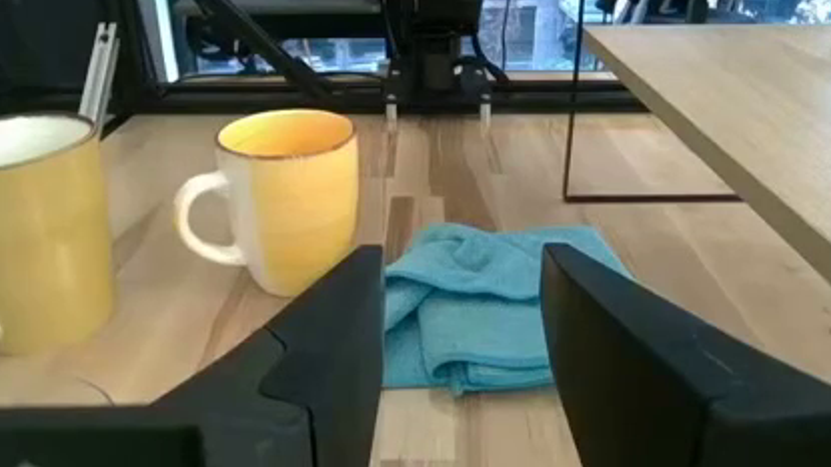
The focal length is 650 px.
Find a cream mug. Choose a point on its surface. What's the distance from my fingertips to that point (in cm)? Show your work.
Where the fingertips would meet: at (470, 272), depth ≈ 10.9 cm
Cream mug: at (287, 177), depth ≈ 37.0 cm
Ahead = object depth − fingertip depth = 37.0 − 10.9 = 26.1 cm
Right of the fingertips ≈ -7.9 cm
Down from the fingertips ≈ -0.9 cm
Straight-line distance = √(ahead² + right² + down²) = √(26.1² + (-7.9)² + (-0.9)²) = 27.3 cm
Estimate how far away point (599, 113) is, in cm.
75.6
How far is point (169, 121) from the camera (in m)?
0.758
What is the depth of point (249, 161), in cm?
36.8
